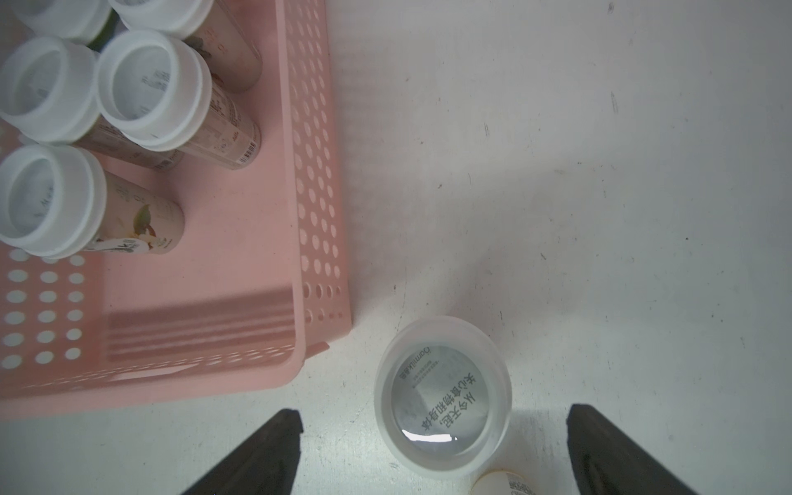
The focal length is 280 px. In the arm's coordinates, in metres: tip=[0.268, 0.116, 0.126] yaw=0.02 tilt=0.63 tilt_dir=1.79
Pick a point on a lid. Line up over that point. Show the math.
Lid: pixel (444, 384)
Going straight down, the gripper lands at: (437, 384)
Offset right in the picture: about 0.003 m
Offset up in the picture: about 0.000 m
Picture right, in the arm's axes = (cos(yaw), sin(yaw)) = (cos(0.02), sin(0.02)) = (1.000, 0.020)
Picture up, in the arm's axes = (-sin(yaw), cos(yaw)) = (-0.020, 1.000)
Move = offset right * picture right + offset up * picture up = 0.003 * (1.000, 0.020) + 0.000 * (-0.020, 1.000) = (0.003, 0.000) m
Target = tip + move = (0.268, 0.116) + (0.003, 0.000) = (0.271, 0.116) m
Length of the move = sqrt(0.003^2 + 0.000^2) = 0.003 m
Lined up to begin with (within 0.02 m)? 0.003 < 0.02, so yes
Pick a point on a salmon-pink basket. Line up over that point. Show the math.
Salmon-pink basket: pixel (210, 318)
Going straight down, the gripper lands at: (437, 384)
Offset right in the picture: about -0.199 m
Offset up in the picture: about 0.023 m
Picture right, in the arm's axes = (cos(yaw), sin(yaw)) = (cos(0.02), sin(0.02)) = (1.000, 0.020)
Picture up, in the arm's axes = (-sin(yaw), cos(yaw)) = (-0.020, 1.000)
Move = offset right * picture right + offset up * picture up = -0.199 * (1.000, 0.020) + 0.023 * (-0.020, 1.000) = (-0.199, 0.019) m
Target = tip + move = (0.268, 0.116) + (-0.199, 0.019) = (0.069, 0.135) m
Length of the move = sqrt((-0.199)^2 + 0.019^2) = 0.200 m
Lined up to begin with (within 0.02 m)? 0.200 >= 0.02, so no
